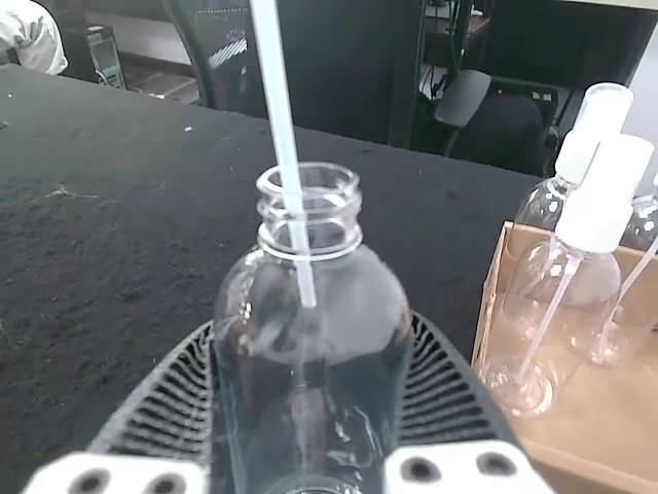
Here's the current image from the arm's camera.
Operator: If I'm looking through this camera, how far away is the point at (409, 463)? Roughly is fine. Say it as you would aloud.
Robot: Eight centimetres
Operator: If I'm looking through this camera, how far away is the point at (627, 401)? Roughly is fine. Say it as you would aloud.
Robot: Twenty-eight centimetres
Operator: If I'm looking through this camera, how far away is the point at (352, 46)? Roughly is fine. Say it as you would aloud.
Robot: Eighty-one centimetres
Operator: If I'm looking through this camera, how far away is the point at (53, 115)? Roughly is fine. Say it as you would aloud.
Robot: Fifty-seven centimetres
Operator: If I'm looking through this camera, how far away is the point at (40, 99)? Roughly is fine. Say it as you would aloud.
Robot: Sixty-one centimetres
